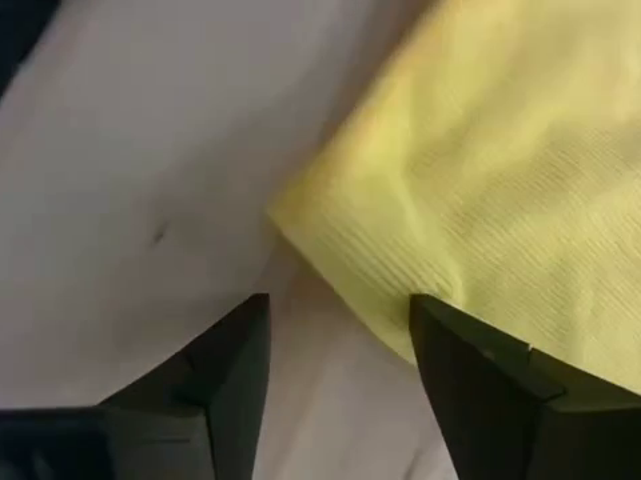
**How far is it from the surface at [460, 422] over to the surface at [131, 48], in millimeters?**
110 mm

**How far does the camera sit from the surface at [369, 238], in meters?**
0.110 m

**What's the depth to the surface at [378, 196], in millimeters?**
112 mm

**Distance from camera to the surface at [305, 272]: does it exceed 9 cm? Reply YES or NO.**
YES

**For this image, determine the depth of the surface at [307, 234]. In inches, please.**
4.3 in

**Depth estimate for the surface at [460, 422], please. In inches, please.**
3.3 in

